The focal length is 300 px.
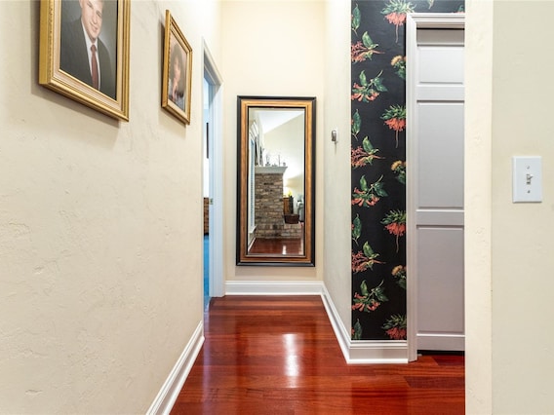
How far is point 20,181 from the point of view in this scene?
0.64 m

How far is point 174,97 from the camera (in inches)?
61.5

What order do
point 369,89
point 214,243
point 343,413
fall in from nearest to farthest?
point 343,413, point 369,89, point 214,243

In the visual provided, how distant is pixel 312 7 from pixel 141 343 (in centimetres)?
340

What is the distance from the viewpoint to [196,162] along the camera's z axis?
208 cm

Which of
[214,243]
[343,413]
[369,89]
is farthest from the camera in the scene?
[214,243]

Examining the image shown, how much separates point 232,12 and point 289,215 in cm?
222

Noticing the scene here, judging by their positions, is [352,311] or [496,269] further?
[352,311]

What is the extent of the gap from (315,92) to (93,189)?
2.71m

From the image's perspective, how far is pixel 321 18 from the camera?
10.3ft

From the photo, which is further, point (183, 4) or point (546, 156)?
point (183, 4)

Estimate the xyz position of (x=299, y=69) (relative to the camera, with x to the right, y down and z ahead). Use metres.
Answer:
(0.24, -1.45, 3.15)

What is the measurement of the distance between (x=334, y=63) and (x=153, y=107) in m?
1.70

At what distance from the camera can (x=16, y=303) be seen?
63 cm

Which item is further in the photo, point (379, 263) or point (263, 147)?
point (263, 147)

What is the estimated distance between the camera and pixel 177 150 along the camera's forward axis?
1668 mm

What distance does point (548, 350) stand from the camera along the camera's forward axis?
0.82 meters

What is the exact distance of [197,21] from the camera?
2063 millimetres

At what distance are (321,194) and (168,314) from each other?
82.0 inches

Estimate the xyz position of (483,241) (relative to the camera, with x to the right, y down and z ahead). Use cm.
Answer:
(57, 9, 83)

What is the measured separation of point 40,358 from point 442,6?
2.58m

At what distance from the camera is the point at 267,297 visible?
3124 millimetres

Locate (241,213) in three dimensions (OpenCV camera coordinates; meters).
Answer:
(-0.38, 0.07, 3.17)
